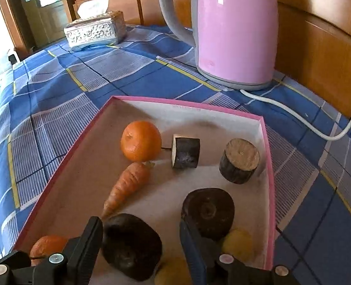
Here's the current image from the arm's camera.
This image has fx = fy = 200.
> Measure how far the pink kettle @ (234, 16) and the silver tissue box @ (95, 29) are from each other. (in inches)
16.2 inches
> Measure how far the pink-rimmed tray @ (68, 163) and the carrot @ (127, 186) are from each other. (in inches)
2.5 inches
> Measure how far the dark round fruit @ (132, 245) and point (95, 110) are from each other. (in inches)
8.5 inches
